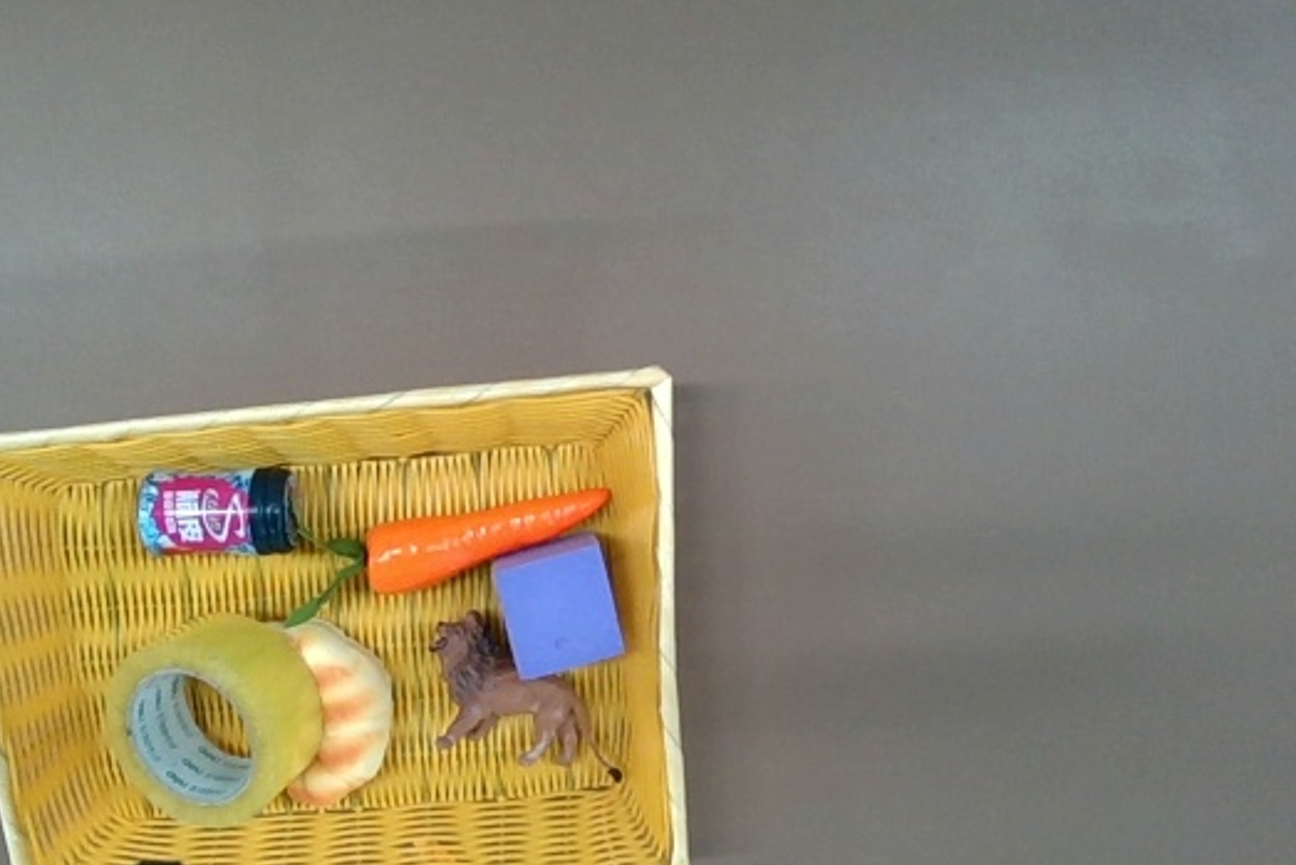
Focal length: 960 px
Query: Would recording the width of the yellow basket seen at (58, 593) in place of the width of the purple block seen at (553, 588) underestimate or overestimate the true width of the purple block seen at (553, 588)?
Result: Overestimate
Query: For a close-range photo scan at the same distance, which of the yellow basket seen at (58, 593) or the purple block seen at (553, 588) would take fewer shots to cover completely?
Result: The purple block
